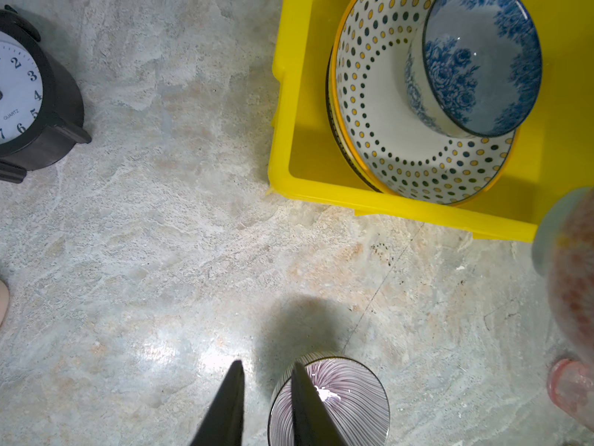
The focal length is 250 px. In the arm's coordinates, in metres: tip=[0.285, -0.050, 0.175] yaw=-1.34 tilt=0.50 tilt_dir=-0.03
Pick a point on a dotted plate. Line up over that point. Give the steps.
Dotted plate: at (377, 154)
Where the gripper would land: (240, 283)
Gap right in the picture: about 0.131 m
Gap up in the picture: about 0.119 m
Picture right, in the arm's axes = (cos(yaw), sin(yaw)) = (cos(-1.34), sin(-1.34)) = (0.229, -0.973)
Picture up, in the arm's axes = (-sin(yaw), cos(yaw)) = (0.973, 0.229)
Move = gap right * picture right + gap up * picture up = 0.131 * (0.229, -0.973) + 0.119 * (0.973, 0.229) = (0.146, -0.100) m
New position = tip + move = (0.285, -0.050) + (0.146, -0.100) = (0.431, -0.150) m
Length of the move = sqrt(0.146^2 + (-0.100)^2) = 0.177 m
Lined up before moving (within 0.02 m)? 0.177 >= 0.02, so no
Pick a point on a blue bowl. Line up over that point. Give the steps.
Blue bowl: at (482, 65)
Where the gripper would land: (240, 283)
Gap right in the picture: about 0.225 m
Gap up in the picture: about 0.196 m
Picture right, in the arm's axes = (cos(yaw), sin(yaw)) = (cos(-1.34), sin(-1.34)) = (0.229, -0.973)
Picture up, in the arm's axes = (-sin(yaw), cos(yaw)) = (0.973, 0.229)
Move = gap right * picture right + gap up * picture up = 0.225 * (0.229, -0.973) + 0.196 * (0.973, 0.229) = (0.242, -0.174) m
New position = tip + move = (0.285, -0.050) + (0.242, -0.174) = (0.527, -0.224) m
Length of the move = sqrt(0.242^2 + (-0.174)^2) = 0.298 m
Lined up before moving (within 0.02 m)? 0.298 >= 0.02, so no
